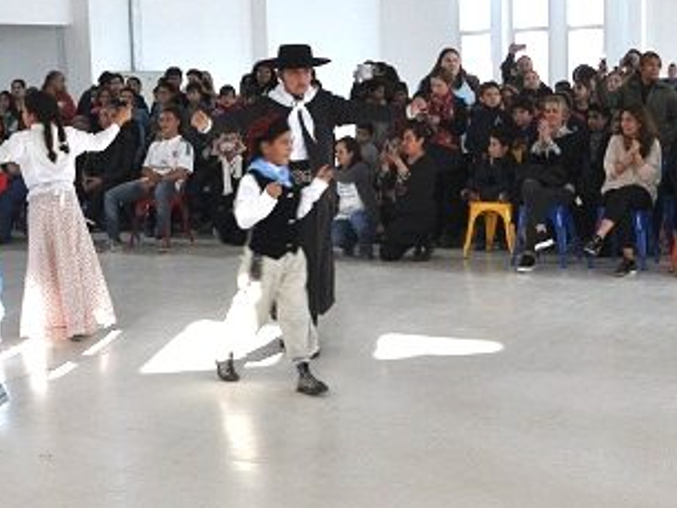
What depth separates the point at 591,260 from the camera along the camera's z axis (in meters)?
9.66

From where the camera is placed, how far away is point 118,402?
19.3 feet

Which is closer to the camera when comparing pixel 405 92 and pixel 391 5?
pixel 405 92

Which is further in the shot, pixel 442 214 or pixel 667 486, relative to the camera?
pixel 442 214

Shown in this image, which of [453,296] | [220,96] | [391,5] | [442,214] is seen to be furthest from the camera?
[391,5]

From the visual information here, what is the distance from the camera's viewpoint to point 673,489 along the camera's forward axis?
4.44 m

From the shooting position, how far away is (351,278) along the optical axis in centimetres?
922

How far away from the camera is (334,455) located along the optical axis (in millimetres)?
4947

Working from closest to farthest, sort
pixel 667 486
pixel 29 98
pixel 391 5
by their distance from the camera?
pixel 667 486 → pixel 29 98 → pixel 391 5

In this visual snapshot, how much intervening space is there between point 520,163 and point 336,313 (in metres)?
2.49

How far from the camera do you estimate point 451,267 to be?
964cm

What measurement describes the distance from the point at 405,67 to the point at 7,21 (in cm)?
750

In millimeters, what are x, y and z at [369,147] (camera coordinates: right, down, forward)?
(233, -797, 10384)

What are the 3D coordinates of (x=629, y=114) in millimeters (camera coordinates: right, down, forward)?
(1908, -916, 9092)

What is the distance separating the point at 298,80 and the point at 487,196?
3911mm

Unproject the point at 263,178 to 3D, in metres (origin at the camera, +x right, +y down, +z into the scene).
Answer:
(-0.31, -0.31, 5.62)

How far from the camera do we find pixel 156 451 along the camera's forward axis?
16.6 feet

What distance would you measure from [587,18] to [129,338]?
12.8 m

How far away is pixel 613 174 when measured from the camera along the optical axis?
921 cm

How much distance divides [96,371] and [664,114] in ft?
17.4

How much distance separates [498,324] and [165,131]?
4.95 m

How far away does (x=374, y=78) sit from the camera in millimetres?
11498

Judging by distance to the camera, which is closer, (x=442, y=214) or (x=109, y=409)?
(x=109, y=409)
